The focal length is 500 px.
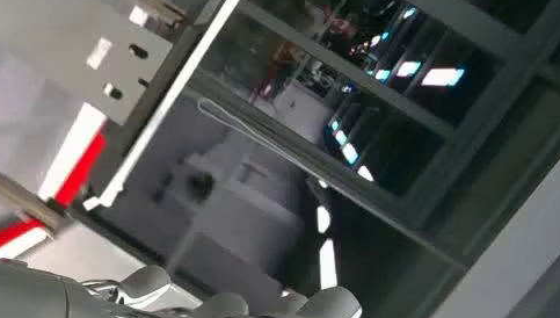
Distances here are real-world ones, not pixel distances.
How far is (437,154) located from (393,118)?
0.334 meters

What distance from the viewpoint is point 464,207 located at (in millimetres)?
3067

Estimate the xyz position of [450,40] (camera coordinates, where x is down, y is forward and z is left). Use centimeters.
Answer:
(-68.9, 306.8, -97.9)

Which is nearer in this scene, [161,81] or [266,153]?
[161,81]

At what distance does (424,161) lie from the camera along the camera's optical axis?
3124 mm

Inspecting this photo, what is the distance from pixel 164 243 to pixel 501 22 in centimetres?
249.9

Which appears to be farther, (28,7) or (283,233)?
(283,233)

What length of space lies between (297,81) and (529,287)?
1764mm

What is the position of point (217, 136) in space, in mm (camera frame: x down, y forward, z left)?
(-150, 3330, 425)

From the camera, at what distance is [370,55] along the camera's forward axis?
10.402ft

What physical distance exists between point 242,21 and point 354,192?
1.304 m

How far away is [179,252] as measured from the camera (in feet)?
11.249

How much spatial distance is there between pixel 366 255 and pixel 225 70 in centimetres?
151.4

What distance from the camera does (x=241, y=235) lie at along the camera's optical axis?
3367 millimetres

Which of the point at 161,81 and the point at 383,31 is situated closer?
the point at 161,81

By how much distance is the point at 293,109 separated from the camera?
10.786ft

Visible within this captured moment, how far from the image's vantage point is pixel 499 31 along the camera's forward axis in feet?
9.782

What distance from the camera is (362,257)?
10.610 ft

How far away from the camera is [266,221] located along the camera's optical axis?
10.952 ft

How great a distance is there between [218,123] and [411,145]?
1220mm

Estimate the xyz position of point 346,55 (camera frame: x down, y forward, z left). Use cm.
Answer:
(-63.9, 318.7, -39.7)
